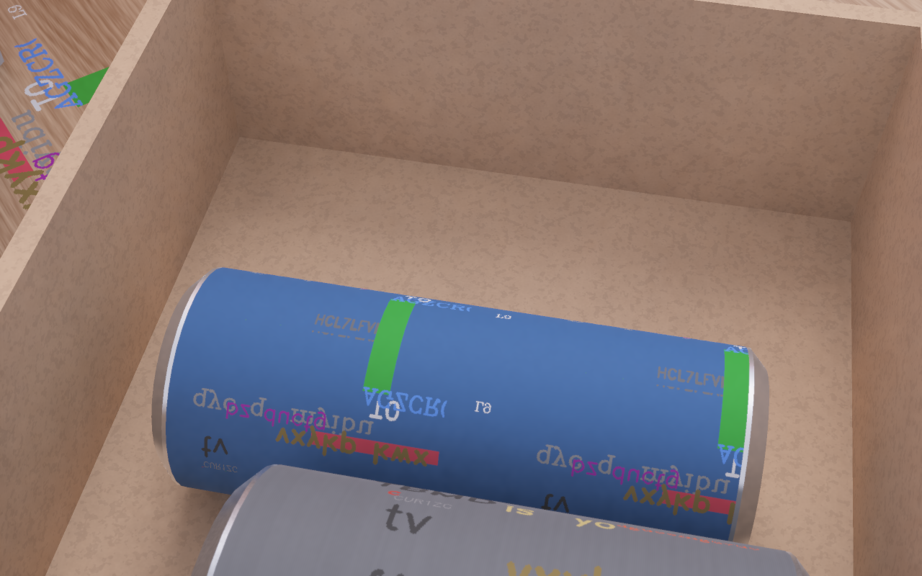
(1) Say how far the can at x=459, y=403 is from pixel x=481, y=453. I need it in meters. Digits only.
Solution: 0.01
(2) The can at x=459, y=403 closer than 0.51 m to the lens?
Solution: yes
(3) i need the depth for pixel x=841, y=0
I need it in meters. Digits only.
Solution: 0.44
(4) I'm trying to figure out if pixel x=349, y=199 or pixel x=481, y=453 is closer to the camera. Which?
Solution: pixel x=481, y=453
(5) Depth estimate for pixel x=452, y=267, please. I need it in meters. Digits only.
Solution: 0.36
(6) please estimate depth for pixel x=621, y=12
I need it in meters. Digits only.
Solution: 0.33
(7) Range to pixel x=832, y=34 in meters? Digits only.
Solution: 0.32
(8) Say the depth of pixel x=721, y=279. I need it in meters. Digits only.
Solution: 0.35
